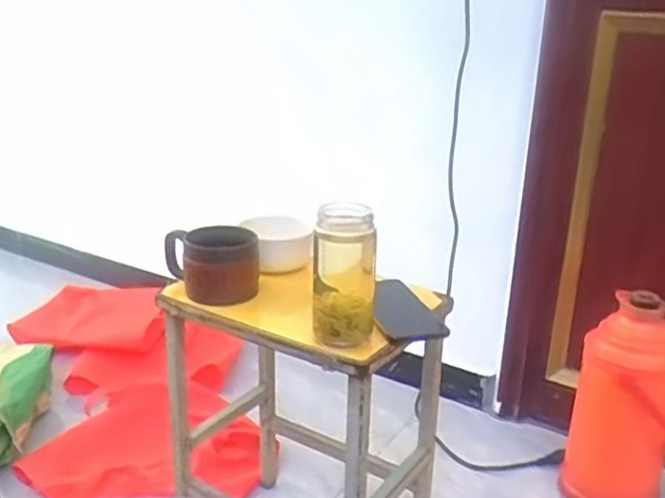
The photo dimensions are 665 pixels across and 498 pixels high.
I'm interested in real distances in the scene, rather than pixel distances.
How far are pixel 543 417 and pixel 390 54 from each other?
2.573ft

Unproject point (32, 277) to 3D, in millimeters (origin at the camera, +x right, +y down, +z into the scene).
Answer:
(-902, 84, 2113)

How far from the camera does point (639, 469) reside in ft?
3.750

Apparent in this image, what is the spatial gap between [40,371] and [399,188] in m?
0.811

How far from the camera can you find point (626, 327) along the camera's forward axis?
108.8 cm

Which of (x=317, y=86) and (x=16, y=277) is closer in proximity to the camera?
(x=317, y=86)

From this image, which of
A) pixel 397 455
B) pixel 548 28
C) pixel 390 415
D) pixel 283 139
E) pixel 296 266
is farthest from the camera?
pixel 283 139

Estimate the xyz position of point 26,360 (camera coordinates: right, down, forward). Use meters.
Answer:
(-0.595, 0.217, 1.365)

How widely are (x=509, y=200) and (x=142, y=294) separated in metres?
1.018

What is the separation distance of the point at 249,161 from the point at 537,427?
998 mm

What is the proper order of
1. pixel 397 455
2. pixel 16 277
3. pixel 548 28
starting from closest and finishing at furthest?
1. pixel 548 28
2. pixel 397 455
3. pixel 16 277

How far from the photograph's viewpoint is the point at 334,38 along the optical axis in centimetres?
146.8

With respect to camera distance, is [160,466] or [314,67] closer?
[160,466]

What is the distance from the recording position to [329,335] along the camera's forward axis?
771mm

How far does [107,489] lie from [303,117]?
0.931 m

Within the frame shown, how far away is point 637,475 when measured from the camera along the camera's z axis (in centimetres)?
114.7

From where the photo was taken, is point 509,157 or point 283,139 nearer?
point 509,157

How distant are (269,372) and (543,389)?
23.76 inches

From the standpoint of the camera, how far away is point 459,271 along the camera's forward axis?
1335mm

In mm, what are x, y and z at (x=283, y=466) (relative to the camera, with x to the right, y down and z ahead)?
(-87, 380, 1229)

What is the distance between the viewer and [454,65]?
119.3cm

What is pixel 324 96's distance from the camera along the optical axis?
1.575m

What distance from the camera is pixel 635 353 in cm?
108.7
